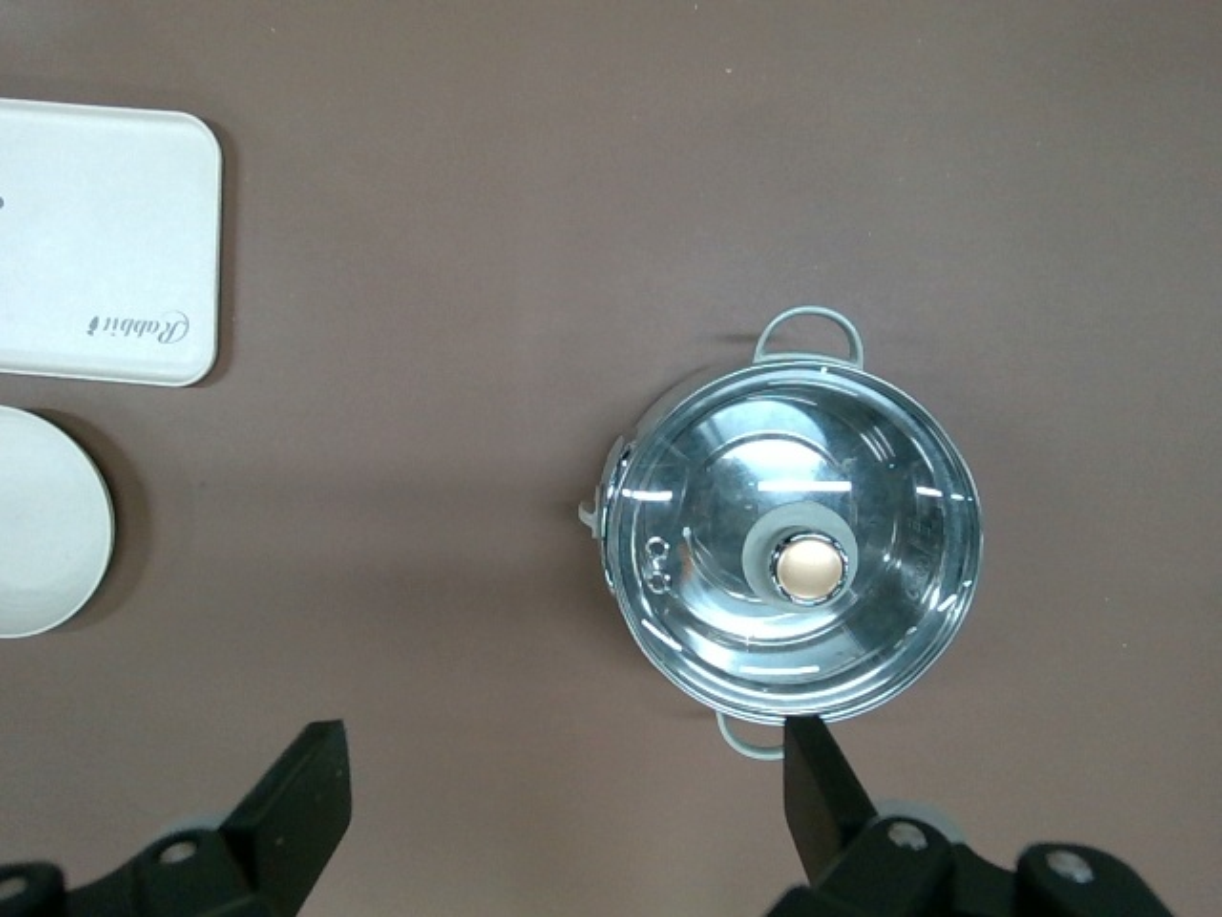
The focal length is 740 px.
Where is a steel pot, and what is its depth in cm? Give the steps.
Location: (783, 516)
Edges: (640, 643), (942, 432)
Size in the image = sqrt((942 - 640)^2 + (643 - 432)^2) = 368 px
True size ≈ 23.7 cm
Distance = focal length * true size / size in the image = 740 * 23.7 / 368 = 47.7 cm
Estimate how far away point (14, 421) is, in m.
0.61
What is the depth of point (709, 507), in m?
0.56
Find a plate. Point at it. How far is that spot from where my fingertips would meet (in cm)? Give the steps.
Where the fingertips would meet: at (567, 730), depth ≈ 16.4 cm
Plate: at (58, 516), depth ≈ 63.1 cm
Ahead = object depth - fingertip depth = 63.1 - 16.4 = 46.7 cm
Right of the fingertips ≈ -47.0 cm
Down from the fingertips ≈ -1.2 cm
Distance = sqrt(ahead^2 + right^2 + down^2) = sqrt(46.7^2 + (-47.0)^2 + (-1.2)^2) = 66.3 cm
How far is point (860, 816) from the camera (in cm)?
11.3
